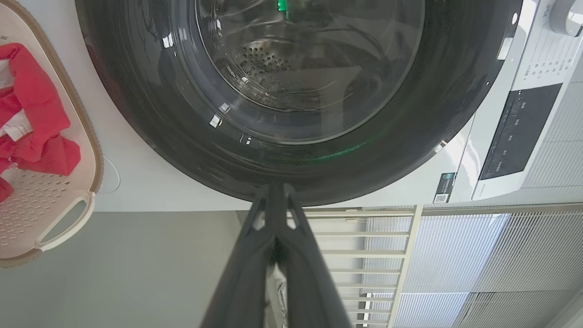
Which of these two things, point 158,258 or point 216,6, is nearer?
point 216,6

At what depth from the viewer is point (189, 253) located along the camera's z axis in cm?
107.3

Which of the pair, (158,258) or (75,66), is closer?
(75,66)

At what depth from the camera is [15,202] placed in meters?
0.393

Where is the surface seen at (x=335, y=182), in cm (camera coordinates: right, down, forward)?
(6.7, 2.8, 43.3)

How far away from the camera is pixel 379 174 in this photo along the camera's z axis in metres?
0.407

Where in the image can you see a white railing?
[363,257]

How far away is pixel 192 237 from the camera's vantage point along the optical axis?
3.592ft

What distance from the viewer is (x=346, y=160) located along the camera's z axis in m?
0.433

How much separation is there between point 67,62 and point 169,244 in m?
0.685

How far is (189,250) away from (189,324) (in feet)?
0.944

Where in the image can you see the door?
[134,87]

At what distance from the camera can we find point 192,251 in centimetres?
110.5

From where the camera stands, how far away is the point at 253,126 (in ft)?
1.470

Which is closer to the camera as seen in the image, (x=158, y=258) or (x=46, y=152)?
(x=46, y=152)

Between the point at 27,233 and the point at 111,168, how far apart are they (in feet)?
0.493

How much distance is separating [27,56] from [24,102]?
6.7 centimetres

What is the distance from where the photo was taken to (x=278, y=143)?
454 mm

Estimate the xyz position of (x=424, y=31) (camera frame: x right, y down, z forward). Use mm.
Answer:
(159, -158, 342)
